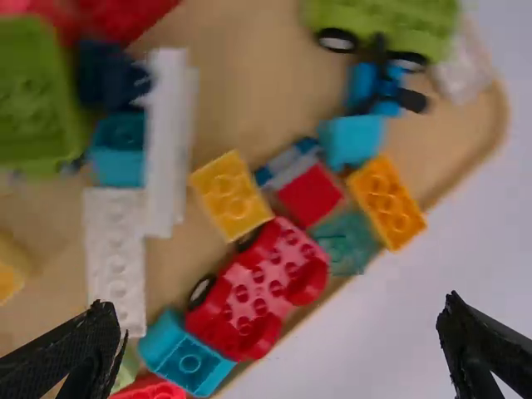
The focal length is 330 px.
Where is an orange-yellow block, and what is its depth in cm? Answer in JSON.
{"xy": [387, 202], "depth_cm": 22.0}
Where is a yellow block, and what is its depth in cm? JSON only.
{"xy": [231, 194], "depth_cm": 19.7}
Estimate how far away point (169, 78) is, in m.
0.165
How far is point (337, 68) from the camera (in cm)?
22.1
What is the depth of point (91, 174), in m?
0.201
